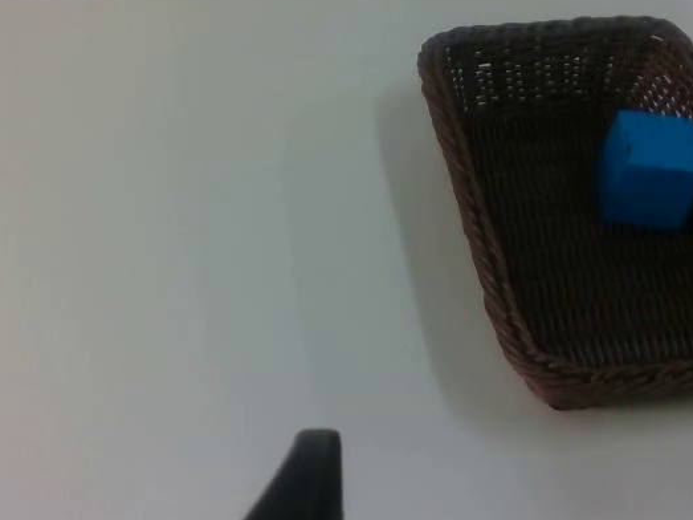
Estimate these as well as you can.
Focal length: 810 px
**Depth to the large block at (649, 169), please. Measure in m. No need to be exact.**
0.48 metres

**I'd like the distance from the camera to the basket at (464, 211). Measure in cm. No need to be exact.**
46 centimetres

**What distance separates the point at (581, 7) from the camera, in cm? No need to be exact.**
71 centimetres

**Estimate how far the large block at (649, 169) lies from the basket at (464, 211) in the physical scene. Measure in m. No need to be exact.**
0.12 metres

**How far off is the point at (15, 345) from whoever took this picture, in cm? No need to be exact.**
48 centimetres

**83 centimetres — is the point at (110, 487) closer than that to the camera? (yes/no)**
Yes

